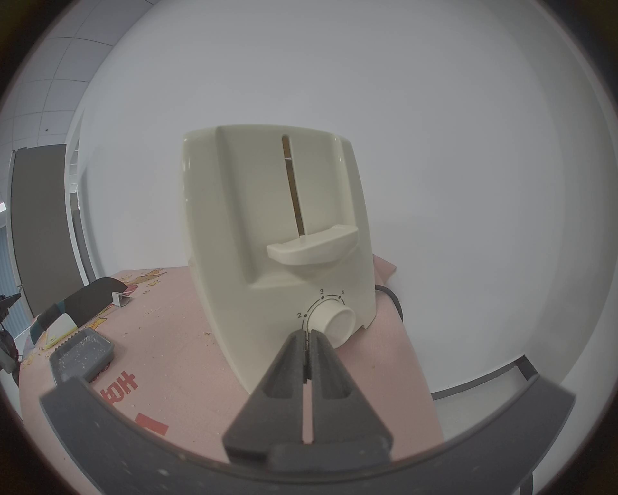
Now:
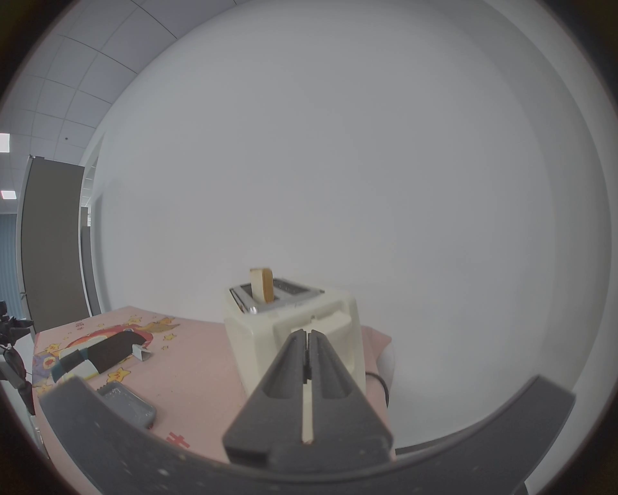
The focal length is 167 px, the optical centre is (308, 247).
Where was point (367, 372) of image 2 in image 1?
[377, 286]
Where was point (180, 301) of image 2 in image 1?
[166, 248]
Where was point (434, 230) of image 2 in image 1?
[439, 141]
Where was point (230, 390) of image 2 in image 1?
[201, 318]
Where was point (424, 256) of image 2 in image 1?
[429, 168]
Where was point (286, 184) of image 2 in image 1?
[270, 99]
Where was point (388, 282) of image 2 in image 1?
[390, 197]
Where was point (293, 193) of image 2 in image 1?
[278, 106]
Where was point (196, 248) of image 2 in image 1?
[177, 185]
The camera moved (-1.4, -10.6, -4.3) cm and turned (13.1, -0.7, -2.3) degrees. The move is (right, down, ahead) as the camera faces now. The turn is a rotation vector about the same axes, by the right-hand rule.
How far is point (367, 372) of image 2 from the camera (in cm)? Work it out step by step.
In image 1: (377, 286)
Lens distortion: too large to triangulate
Estimated depth ≈ 21.8 cm
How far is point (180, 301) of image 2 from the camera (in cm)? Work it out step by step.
In image 1: (166, 248)
Lens distortion: too large to triangulate
Estimated depth ≈ 50.7 cm
